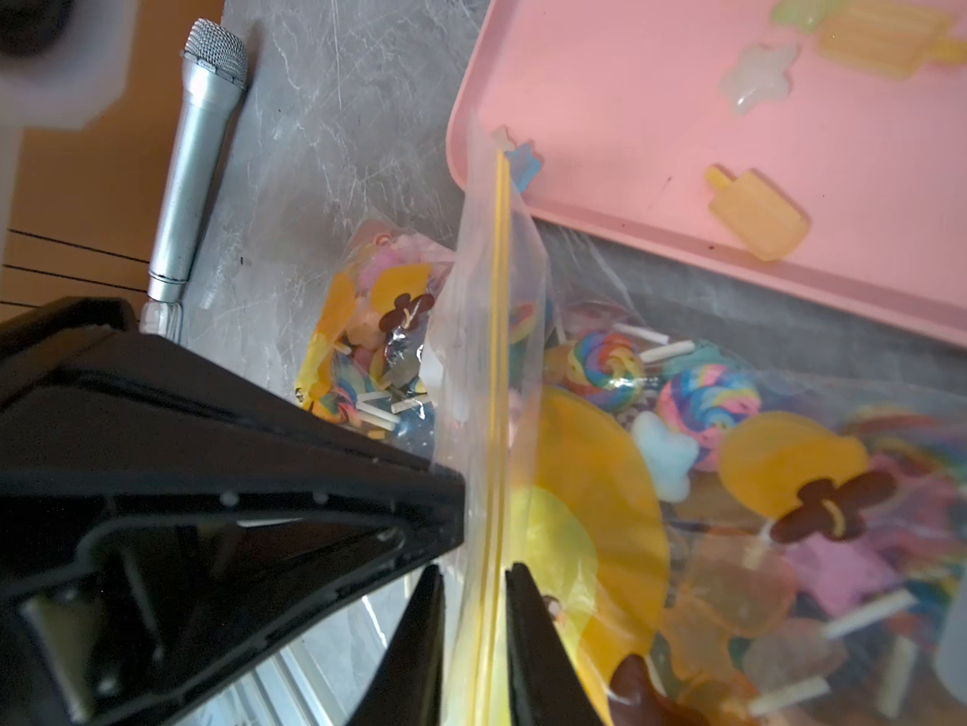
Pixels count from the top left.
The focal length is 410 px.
Measured along the approach axis, the fingertips are short of the silver microphone by 13.3 inches.
Lining my fingers up with the pink tray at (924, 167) takes a sideways move of 4.8 inches to the right.
To be level with the pink tray, the gripper must still advance 2.3 inches.
Lining up the fingers on the silver microphone means moving them 8.5 inches to the left and 5.6 inches up.
